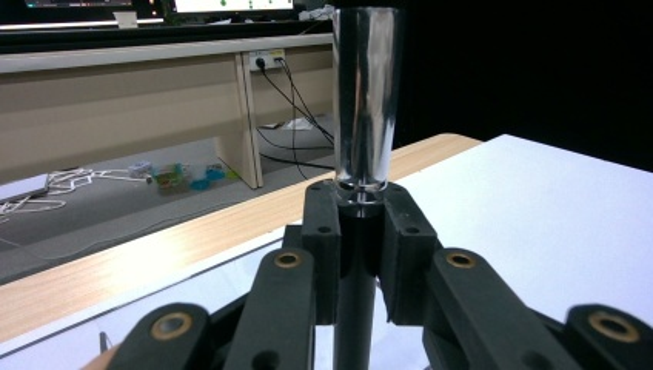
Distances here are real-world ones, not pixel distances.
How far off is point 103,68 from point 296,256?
1410mm

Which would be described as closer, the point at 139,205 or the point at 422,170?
the point at 422,170

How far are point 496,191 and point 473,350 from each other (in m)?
0.345

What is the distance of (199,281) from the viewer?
0.246 m

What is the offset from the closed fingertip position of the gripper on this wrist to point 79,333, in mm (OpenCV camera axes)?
(-164, 85, 94)

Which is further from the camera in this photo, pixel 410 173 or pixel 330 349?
pixel 410 173

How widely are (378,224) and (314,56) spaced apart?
1639 millimetres

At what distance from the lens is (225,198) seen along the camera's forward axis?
1745 mm

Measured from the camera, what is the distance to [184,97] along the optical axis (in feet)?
4.492

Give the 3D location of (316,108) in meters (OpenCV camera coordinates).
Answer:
(-0.053, -0.401, 1.750)

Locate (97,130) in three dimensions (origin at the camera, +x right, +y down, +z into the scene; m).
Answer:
(-0.861, -0.207, 1.248)

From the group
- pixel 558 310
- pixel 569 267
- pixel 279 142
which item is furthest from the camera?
pixel 279 142

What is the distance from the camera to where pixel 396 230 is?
7.8 centimetres

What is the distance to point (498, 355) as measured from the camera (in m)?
0.046

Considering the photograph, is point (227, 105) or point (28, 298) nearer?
point (28, 298)

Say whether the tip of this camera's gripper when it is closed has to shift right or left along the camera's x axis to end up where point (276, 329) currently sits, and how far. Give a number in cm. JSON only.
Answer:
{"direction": "left", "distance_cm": 1.7}

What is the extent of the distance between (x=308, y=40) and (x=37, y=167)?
110.6 centimetres

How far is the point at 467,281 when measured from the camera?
0.210 ft

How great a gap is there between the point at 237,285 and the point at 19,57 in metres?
1.047

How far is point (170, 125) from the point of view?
139.3cm

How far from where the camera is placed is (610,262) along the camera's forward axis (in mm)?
258

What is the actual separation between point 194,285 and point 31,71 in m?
1.254

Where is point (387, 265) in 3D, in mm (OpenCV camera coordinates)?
(16, 21, 85)

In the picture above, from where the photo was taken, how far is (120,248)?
31.6cm

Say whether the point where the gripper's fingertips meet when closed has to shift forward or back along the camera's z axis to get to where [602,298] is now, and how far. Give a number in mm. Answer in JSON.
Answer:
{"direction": "forward", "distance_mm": 113}

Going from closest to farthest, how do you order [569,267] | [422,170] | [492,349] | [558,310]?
[492,349]
[558,310]
[569,267]
[422,170]

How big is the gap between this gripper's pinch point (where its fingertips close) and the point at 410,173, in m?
0.337
